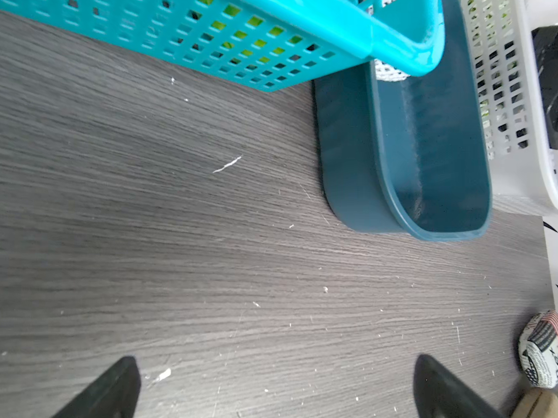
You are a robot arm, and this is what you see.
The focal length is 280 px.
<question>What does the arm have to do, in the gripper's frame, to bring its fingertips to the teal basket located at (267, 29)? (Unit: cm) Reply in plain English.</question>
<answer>To land the fingertips on the teal basket located at (267, 29), translate the gripper 0.1 cm to the left, 10.0 cm up and 8.0 cm forward.</answer>
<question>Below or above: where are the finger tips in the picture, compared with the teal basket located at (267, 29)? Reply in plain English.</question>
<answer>The finger tips appear below the teal basket located at (267, 29) in the picture.</answer>
